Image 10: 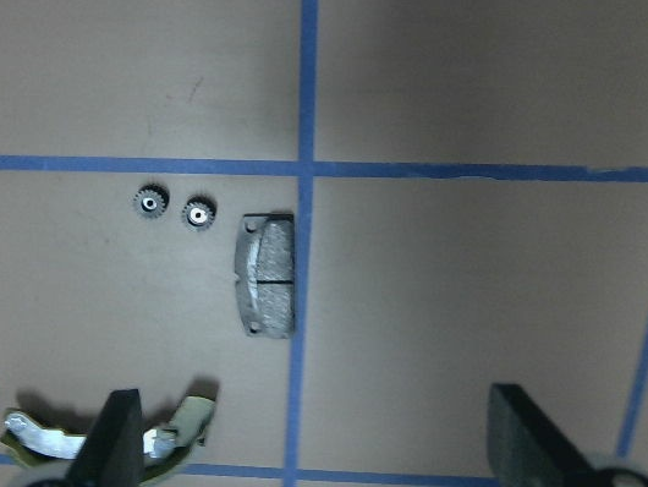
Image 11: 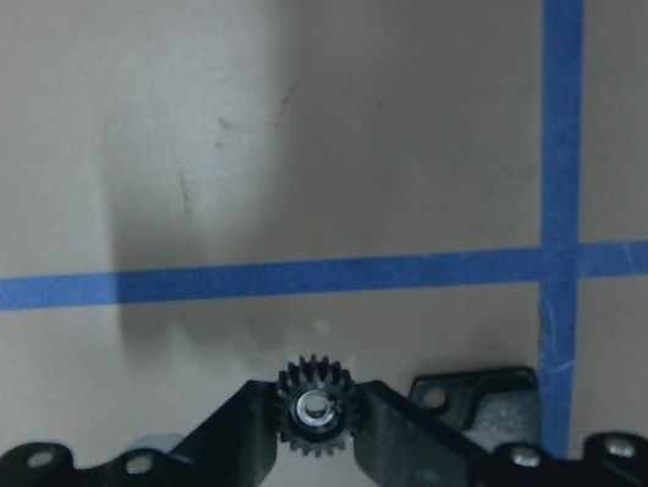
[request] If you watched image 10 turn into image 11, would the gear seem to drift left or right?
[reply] Right
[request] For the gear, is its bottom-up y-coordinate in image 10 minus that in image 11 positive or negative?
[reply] Positive
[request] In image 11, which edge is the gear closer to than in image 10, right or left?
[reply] Right
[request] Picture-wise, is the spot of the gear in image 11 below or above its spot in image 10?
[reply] Below
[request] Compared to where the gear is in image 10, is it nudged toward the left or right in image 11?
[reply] Right
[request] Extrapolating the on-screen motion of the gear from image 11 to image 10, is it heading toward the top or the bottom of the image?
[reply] The top
